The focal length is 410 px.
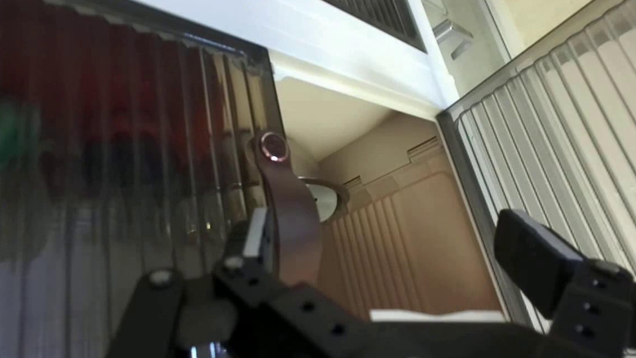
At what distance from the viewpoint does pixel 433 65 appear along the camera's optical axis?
1.193 feet

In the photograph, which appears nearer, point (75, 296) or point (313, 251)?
point (75, 296)

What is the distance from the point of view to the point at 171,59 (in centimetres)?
19.6

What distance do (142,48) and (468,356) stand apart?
0.591ft

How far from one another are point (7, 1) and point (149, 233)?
0.106 m

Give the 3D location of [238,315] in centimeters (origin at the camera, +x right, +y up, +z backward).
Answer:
(-2.1, -3.7, -11.0)

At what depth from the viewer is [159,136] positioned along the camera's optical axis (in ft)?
0.582

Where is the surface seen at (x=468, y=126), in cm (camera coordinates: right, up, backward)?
(13.0, 4.5, -35.7)

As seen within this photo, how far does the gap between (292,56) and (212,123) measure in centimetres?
6.7

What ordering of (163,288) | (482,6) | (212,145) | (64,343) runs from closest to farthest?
(163,288) < (64,343) < (212,145) < (482,6)

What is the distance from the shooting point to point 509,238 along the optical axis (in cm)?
15.2

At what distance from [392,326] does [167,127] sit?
13.5 cm

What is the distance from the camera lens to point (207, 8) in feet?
0.680

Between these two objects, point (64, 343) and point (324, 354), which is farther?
point (64, 343)

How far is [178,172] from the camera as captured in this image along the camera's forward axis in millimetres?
176

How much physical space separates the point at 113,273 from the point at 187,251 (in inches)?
1.14

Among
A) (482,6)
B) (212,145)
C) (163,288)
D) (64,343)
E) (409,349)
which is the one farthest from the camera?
(482,6)

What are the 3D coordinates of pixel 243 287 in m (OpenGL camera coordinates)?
(-0.019, -0.028, -0.106)

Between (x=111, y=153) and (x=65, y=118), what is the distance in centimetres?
2.0

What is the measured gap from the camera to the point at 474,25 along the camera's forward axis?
1.303 metres

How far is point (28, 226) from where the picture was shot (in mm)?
133

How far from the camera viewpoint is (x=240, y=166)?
19.8 centimetres

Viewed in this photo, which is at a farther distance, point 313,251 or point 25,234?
point 313,251
